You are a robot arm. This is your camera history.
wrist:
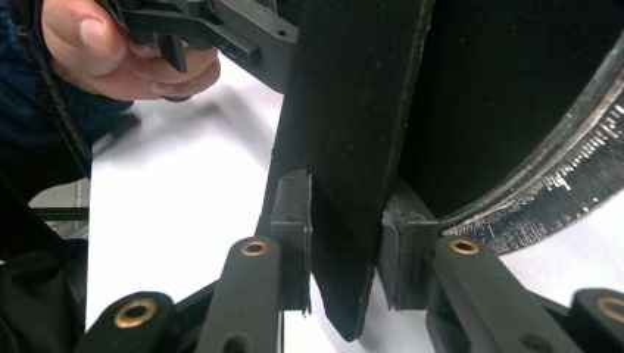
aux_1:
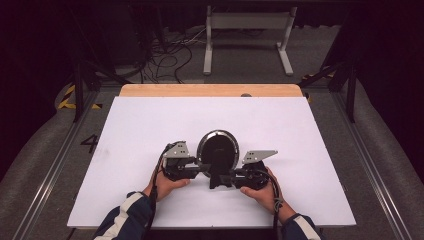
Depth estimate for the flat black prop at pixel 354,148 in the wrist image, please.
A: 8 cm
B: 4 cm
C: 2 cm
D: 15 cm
A
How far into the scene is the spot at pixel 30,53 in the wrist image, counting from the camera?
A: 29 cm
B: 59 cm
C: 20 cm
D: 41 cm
C
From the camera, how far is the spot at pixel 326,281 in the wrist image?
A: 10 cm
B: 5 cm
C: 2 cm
A
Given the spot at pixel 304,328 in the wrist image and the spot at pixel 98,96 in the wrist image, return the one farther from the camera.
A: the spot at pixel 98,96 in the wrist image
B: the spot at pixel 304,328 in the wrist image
A
